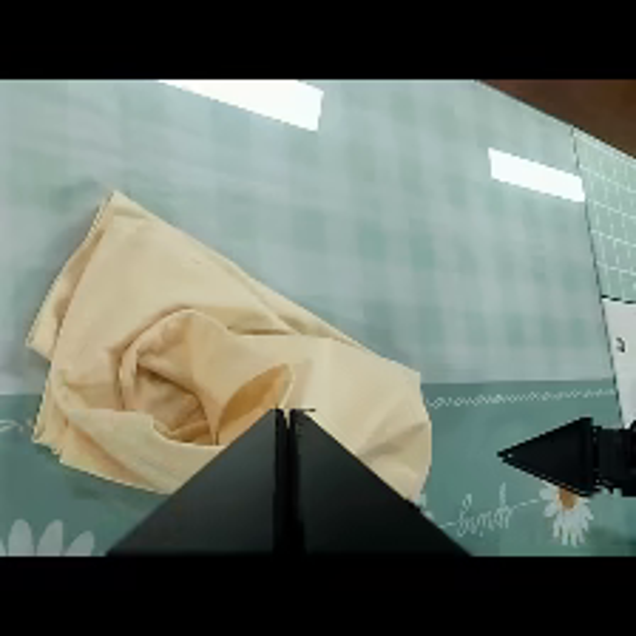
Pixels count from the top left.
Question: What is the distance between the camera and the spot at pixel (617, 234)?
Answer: about 1.008 meters

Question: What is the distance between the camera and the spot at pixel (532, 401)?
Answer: about 0.762 meters

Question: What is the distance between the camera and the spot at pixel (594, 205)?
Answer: about 0.976 meters

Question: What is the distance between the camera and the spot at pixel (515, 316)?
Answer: about 0.773 meters

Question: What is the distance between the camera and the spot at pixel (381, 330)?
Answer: about 0.615 meters

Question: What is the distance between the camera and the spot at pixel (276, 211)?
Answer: about 0.557 meters

